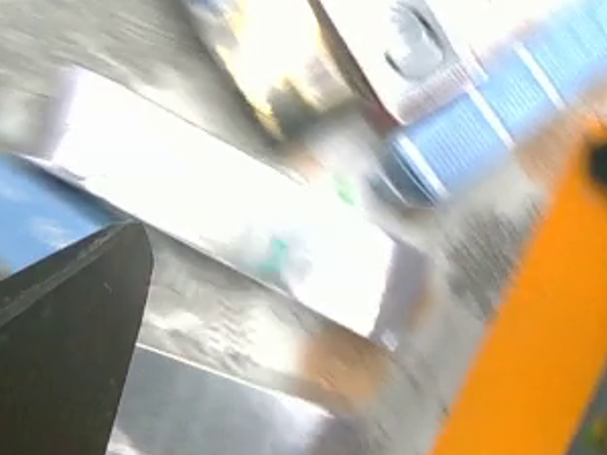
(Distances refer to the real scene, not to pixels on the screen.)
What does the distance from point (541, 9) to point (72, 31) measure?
0.22 metres

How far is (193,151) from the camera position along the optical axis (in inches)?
12.81

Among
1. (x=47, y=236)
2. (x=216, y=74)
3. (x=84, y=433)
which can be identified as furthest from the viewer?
(x=216, y=74)

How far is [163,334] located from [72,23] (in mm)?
143

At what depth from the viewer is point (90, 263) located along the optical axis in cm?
12.7

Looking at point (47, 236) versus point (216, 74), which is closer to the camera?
point (47, 236)

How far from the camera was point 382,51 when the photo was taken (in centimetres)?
32.8

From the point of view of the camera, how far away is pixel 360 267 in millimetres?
333

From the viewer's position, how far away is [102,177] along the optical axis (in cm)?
32.2

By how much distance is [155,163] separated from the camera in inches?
12.76

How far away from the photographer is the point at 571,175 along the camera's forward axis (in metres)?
0.24

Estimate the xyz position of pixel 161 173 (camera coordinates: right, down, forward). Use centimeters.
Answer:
(-5.6, -2.2, 32.4)

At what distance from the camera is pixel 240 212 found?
0.33 meters

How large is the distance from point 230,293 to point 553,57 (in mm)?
178

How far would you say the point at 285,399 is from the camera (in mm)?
337

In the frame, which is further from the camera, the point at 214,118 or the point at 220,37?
the point at 214,118

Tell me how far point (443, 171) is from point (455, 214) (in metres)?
0.04

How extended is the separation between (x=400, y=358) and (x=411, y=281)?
0.06 m

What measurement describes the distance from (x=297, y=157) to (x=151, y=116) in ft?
0.24

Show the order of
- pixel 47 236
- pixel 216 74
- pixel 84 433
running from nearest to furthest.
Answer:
pixel 84 433, pixel 47 236, pixel 216 74

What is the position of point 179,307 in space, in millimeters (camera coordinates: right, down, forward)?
(-54, 34, 365)

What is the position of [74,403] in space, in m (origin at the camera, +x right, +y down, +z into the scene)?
(-0.033, 0.025, 0.123)

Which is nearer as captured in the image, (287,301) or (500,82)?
(500,82)
